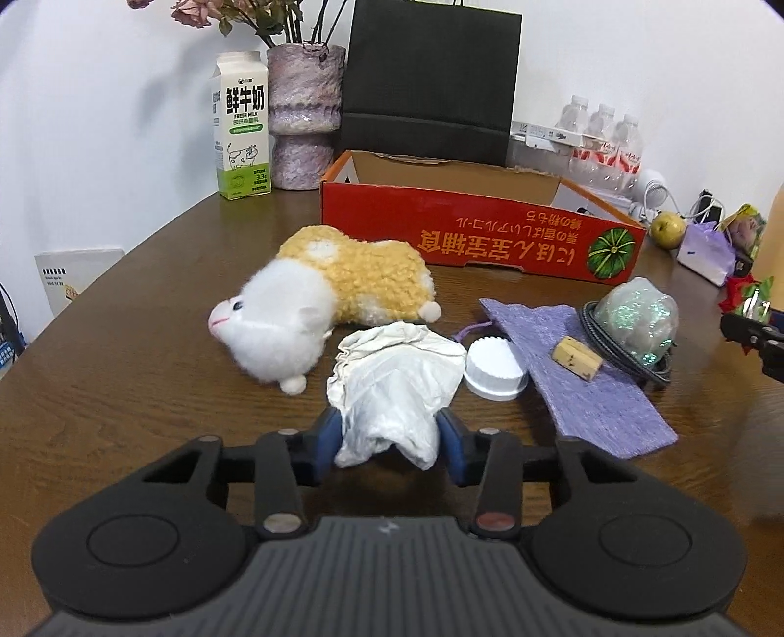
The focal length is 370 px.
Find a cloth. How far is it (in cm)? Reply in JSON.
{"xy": [390, 381], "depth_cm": 15.1}
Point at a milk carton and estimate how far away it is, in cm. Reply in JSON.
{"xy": [238, 85], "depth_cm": 39.8}
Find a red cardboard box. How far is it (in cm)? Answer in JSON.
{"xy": [461, 213], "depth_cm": 29.8}
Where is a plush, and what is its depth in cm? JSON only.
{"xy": [325, 280], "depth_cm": 19.9}
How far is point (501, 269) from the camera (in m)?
0.335
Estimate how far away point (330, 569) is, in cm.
4.7
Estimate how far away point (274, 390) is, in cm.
18.8
